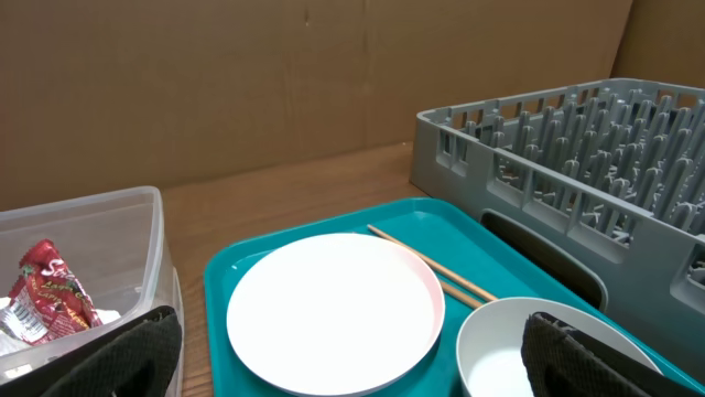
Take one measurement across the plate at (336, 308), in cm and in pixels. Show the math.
Actual span ≈ 17.9 cm
Edges: (227, 314), (443, 314)
Span in the image = 443 - 227 = 216 px
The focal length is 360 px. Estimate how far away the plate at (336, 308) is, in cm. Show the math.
Depth = focal length * actual span / span in the image = 360 * 17.9 / 216 = 29.8 cm
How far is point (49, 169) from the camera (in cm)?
49.9
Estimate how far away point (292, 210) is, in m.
0.49
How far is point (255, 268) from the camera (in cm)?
34.7
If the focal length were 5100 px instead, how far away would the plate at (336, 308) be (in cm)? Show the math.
Depth = focal length * actual span / span in the image = 5100 * 17.9 / 216 = 422.6 cm
